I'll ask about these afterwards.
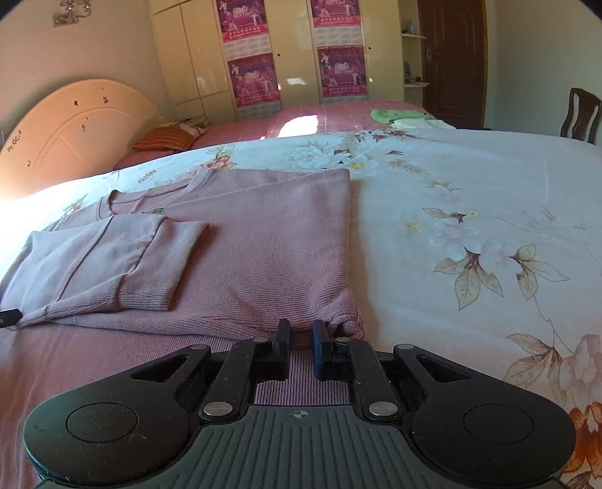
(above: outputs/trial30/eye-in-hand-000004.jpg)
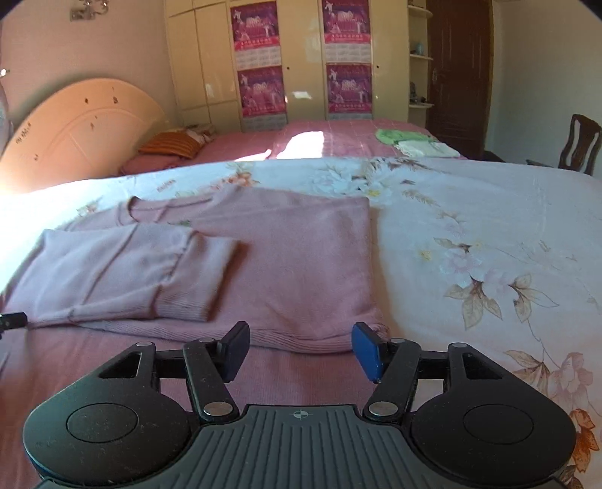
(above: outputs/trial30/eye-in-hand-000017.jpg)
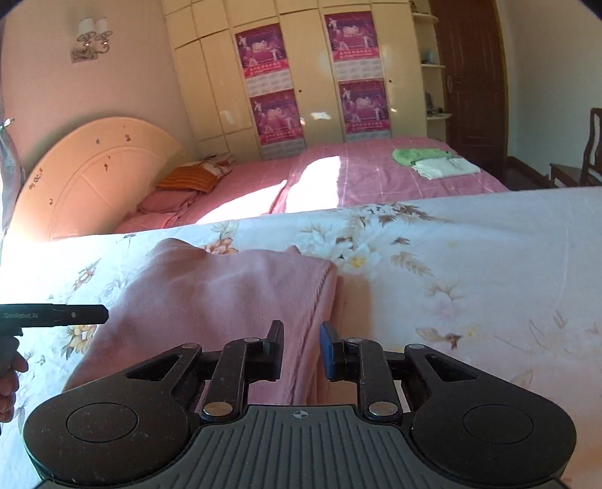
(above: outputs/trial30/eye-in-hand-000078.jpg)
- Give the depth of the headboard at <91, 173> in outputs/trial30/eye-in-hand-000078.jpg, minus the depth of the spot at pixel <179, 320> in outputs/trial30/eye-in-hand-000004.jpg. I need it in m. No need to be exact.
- 1.0 meters
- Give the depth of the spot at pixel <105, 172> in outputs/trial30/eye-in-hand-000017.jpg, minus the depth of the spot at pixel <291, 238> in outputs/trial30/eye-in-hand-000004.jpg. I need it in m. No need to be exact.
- 1.1 meters
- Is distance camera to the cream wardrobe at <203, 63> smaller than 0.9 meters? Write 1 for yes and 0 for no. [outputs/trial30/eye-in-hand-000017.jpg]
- 0
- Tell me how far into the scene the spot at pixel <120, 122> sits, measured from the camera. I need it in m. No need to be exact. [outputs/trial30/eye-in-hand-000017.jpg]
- 1.3 meters
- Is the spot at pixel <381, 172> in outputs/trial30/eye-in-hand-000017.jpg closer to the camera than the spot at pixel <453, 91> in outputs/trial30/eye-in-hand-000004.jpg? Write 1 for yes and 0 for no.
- 1
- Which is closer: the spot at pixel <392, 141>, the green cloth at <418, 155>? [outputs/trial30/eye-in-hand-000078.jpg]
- The green cloth at <418, 155>
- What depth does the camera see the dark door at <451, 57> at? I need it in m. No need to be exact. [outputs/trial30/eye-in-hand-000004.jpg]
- 2.0 meters
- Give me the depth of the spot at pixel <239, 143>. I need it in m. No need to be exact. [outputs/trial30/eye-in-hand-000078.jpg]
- 2.3 meters
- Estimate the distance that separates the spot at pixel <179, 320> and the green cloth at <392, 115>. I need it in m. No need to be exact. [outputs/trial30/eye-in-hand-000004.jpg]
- 1.5 meters
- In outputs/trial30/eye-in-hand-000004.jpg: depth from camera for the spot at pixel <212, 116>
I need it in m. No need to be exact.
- 2.2 meters
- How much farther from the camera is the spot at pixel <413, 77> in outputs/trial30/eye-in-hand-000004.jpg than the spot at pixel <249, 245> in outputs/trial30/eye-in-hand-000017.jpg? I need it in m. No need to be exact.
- 1.9 meters
